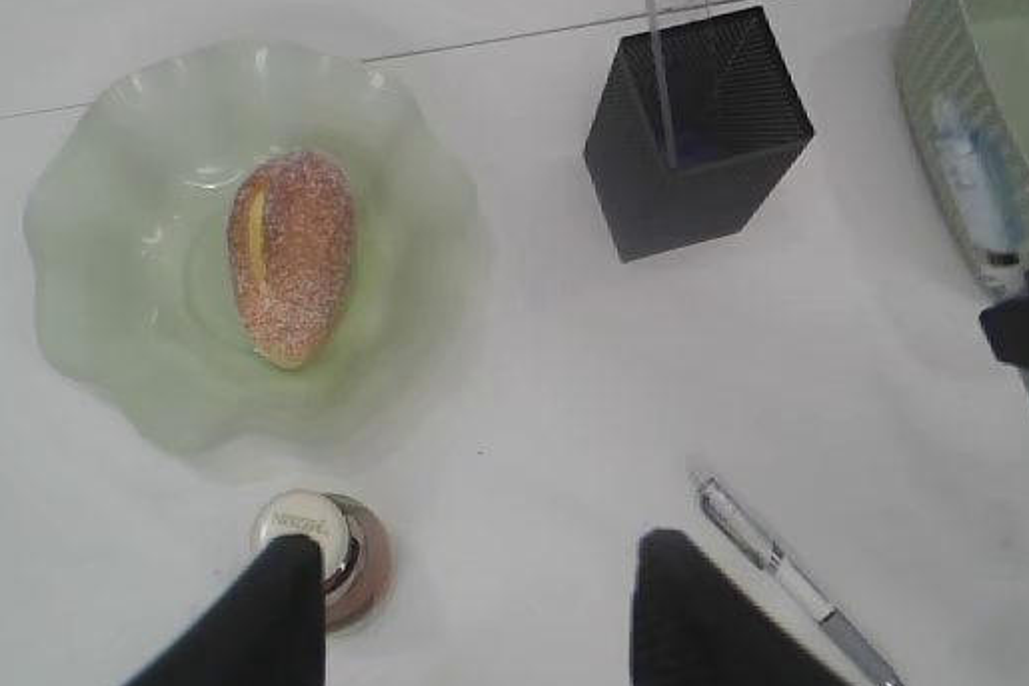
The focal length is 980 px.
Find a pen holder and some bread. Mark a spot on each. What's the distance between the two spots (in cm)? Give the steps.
Pen holder: at (738, 121), depth ≈ 51.4 cm
Bread: at (290, 231), depth ≈ 47.1 cm
Offset in the image plane ≈ 23.4 cm
Depth offset = 51.4 - 47.1 = 4.3 cm
Distance = √(offset in the image plane² + depth offset²) = √(23.4² + 4.3²) = 23.8 cm
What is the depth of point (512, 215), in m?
0.553
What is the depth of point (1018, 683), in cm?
48.6
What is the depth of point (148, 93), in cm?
51.0
